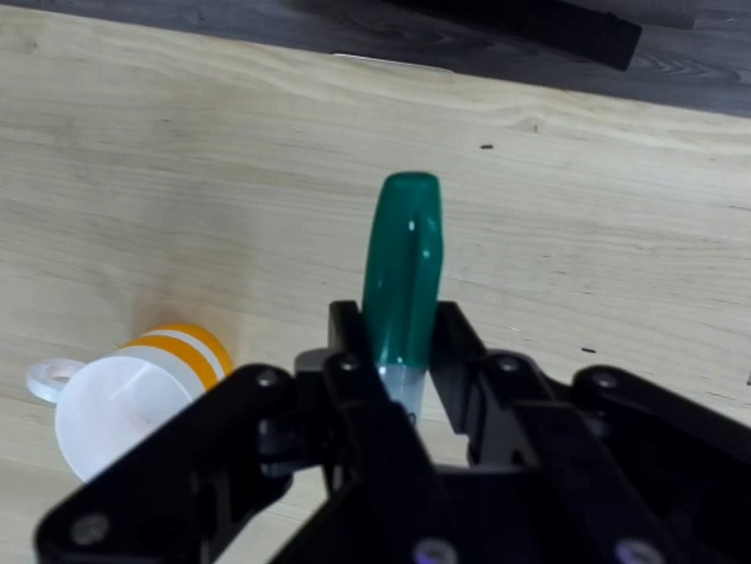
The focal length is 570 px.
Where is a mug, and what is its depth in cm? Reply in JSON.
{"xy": [122, 406], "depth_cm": 27.6}
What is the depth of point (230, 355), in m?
0.347
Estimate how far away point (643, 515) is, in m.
0.076
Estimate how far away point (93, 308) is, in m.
0.352
